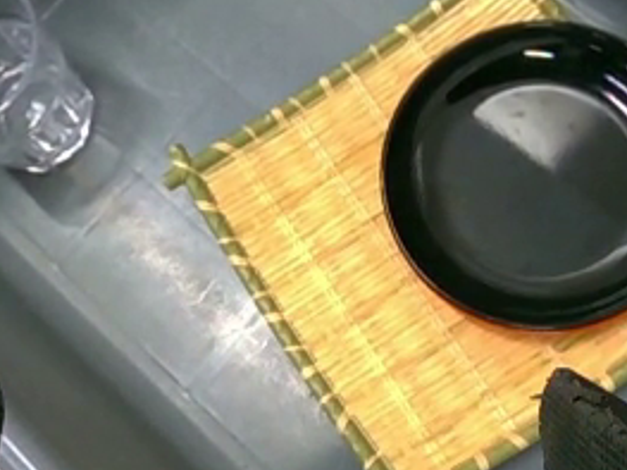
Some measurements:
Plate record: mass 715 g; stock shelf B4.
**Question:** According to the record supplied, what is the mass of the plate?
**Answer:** 715 g

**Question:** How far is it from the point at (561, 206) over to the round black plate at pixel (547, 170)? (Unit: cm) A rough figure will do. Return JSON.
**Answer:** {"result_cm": 2}

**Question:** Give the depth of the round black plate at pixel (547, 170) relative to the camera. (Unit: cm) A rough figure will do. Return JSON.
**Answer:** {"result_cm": 46}

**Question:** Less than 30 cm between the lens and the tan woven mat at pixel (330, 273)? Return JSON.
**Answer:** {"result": false}

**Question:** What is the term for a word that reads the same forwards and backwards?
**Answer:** Such a word is called a palindrome.

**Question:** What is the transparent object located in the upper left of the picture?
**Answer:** A clear drinking glass

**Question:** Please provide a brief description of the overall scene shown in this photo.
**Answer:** A glossy black plate rests on a tan woven mat with a green border, which lies on a grey surface. A clear, faceted glass is partly visible nearby, and dark objects intrude at the edges of the view. Light reflects from both the plate and the grey surface.

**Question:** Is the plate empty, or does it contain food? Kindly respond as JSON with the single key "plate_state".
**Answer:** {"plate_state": "empty"}

